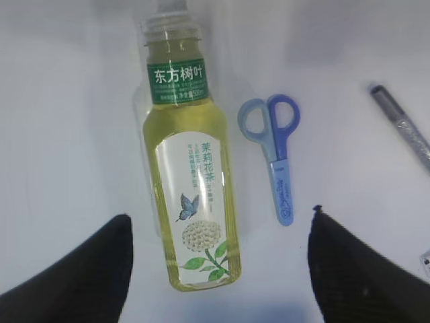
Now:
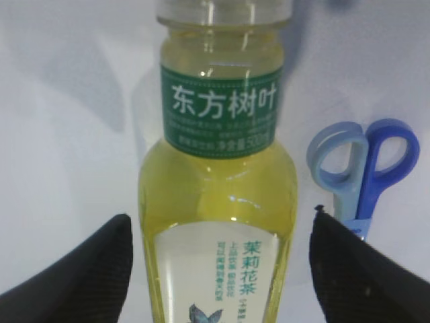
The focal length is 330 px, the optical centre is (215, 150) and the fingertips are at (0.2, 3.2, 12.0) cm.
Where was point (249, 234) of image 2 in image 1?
[203, 138]
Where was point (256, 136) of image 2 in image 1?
[197, 90]
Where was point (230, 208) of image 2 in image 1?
[191, 125]
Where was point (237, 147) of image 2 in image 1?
[189, 96]
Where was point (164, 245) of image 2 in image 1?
[161, 150]
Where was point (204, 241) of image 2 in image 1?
[180, 146]
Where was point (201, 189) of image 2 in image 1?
[174, 119]
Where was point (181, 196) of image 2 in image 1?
[165, 124]
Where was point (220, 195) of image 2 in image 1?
[184, 120]
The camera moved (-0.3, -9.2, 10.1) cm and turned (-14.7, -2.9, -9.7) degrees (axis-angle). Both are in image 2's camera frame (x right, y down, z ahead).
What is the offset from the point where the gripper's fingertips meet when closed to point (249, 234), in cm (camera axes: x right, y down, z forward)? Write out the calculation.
Same point in image 1: (203, 138)
Lens distortion: small
Without the rotation = (203, 138) rotated by (14.7, 2.9, 9.7) degrees = (229, 50)
Disparity in y = 50 − 234 = -184 px
Pixels from centre = 50 − 150 = -100 px
Depth = (focal length × move down − pixels from centre × move ahead) ÷ disparity = (330 × (-9.2) − (-100) × 10.1) ÷ (-184) = (-3036 − (-1010)) ÷ (-184) = -2026 ÷ (-184) = 11.0 cm
Right of the camera = (x − centre x) × depth ÷ focal length = (249 − 215) × 11.0 ÷ 330 = 1.1 cm
Down from the camera = (y − centre y) × depth ÷ focal length = (234 − 150) × 11.0 ÷ 330 = 2.8 cm
Offset = (right, down, depth) − fingertips = (1.1, 2.8, 11.0) − (0.2, 3.2, 12.0) = (0.9, -0.4, -1.0) cm
Between the fingers? yes
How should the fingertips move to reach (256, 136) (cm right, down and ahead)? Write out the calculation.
Same point in image 1: (197, 90)
Lens distortion: small
Without the rotation = (197, 90) rotated by (14.7, 2.9, 9.7) degrees = (232, -4)
Disparity in y = -4 − 136 = -140 px
Pixels from centre = -4 − 150 = -154 px
Depth = (focal length × move down − pixels from centre × move ahead) ÷ disparity = (330 × (-9.2) − (-154) × 10.1) ÷ (-140) = (-3036 − (-1555.4)) ÷ (-140) = -1480.6 ÷ (-140) = 10.6 cm
Right of the camera = (x − centre x) × depth ÷ focal length = (256 − 215) × 10.6 ÷ 330 = 1.3 cm
Down from the camera = (y − centre y) × depth ÷ focal length = (136 − 150) × 10.6 ÷ 330 = -0.4 cm
Offset = (right, down, depth) − fingertips = (1.3, -0.4, 10.6) − (0.2, 3.2, 12.0) = (1.1, -3.6, -1.4) cm
Between the fingers? no
